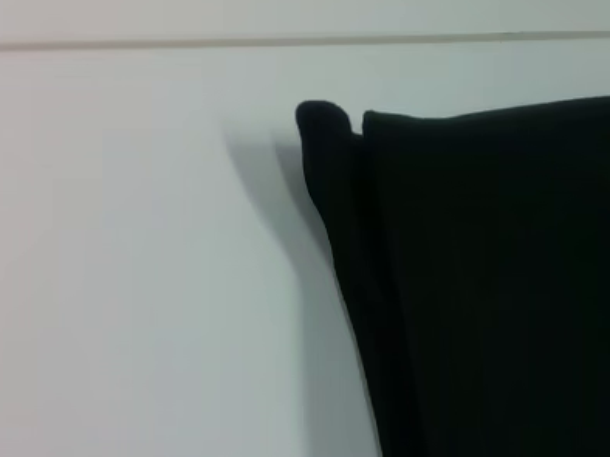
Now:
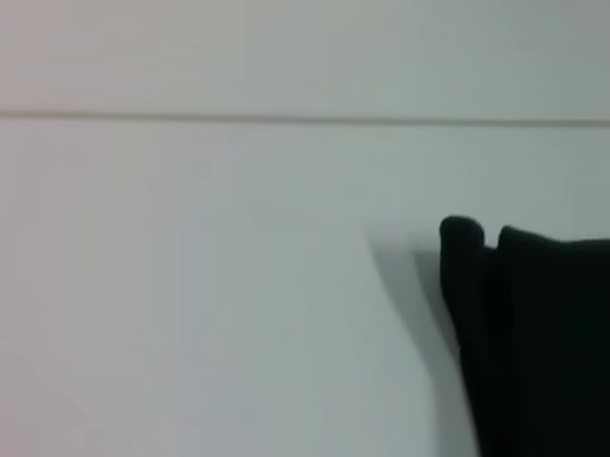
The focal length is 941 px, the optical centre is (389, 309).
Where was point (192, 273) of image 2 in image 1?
[45, 206]
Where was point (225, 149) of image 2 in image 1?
[92, 61]
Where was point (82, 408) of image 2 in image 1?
out of view
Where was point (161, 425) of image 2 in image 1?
out of view
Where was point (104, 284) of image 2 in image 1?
out of view
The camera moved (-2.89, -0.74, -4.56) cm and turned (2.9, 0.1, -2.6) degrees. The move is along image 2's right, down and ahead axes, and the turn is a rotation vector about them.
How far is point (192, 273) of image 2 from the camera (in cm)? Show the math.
Same point in image 1: (45, 206)
Lens distortion: small
Without the rotation = (45, 206) rotated by (-2.9, -0.1, 2.6) degrees = (49, 238)
Parallax in x = 49 − 192 = -143 px
Pixels from centre = 49 − 389 = -340 px
Depth = (focal length × move right − pixels from centre × move ahead) / parallax = (941 × (-2.89) − (-340) × (-4.56)) / (-143) = (-2719.49 − 1550.4) / (-143) = -4269.89 / (-143) = 29.9 cm
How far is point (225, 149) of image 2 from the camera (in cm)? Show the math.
Same point in image 1: (92, 61)
Lens distortion: small
Without the rotation = (92, 61) rotated by (-2.9, -0.1, 2.6) degrees = (104, 98)
Parallax in x = 104 − 225 = -121 px
Pixels from centre = 104 − 389 = -285 px
Depth = (focal length × move right − pixels from centre × move ahead) / parallax = (941 × (-2.89) − (-285) × (-4.56)) / (-121) = (-2719.49 − 1299.6) / (-121) = -4019.09 / (-121) = 33.2 cm
